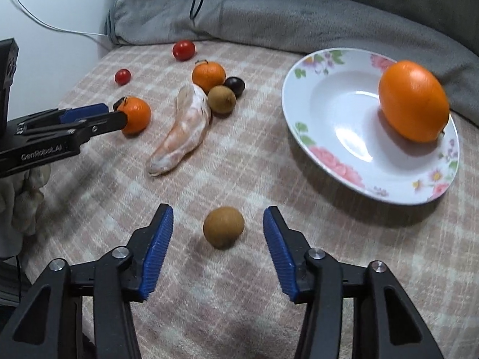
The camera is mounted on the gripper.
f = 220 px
### To grasp the small brown fruit at [223, 228], what opening width is needed?
A) 2.5 cm
B) 1.3 cm
C) 9.1 cm
D) 4.7 cm
A

### Find which of the flowered plate and the small brown fruit at [223, 228] lies farther from the camera.
A) the flowered plate
B) the small brown fruit
A

### What's the spatial distance between the small brown fruit at [223, 228] and the flowered plate at [331, 108]?
A) 26.5 cm
B) 14.8 cm
B

